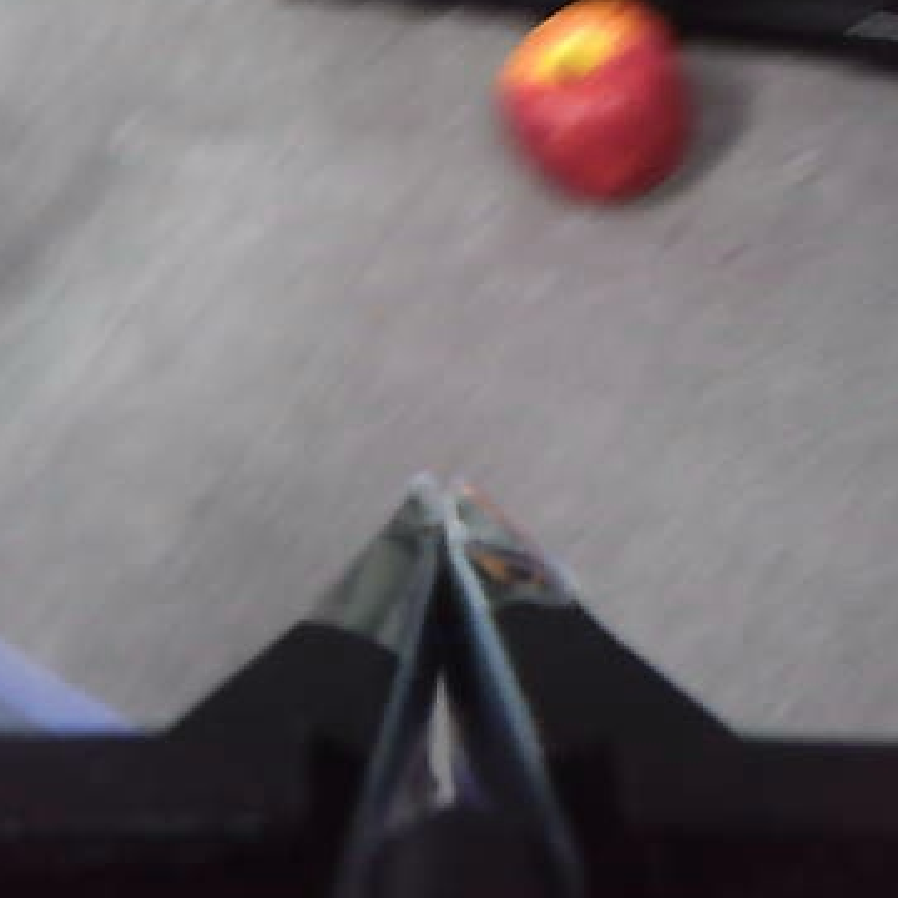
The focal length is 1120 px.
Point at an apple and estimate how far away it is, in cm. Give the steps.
Pixel: (592, 93)
Endpoints: (536, 30), (674, 168)
Size in the image = √((674 - 536)² + (168 - 30)²) = 195 px
Real size ≈ 7.4 cm
Depth = focal length · real size / size in the image = 1120 · 7.4 / 195 = 42.5 cm
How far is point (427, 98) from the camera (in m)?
0.522
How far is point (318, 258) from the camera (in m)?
0.484
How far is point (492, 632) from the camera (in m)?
0.095
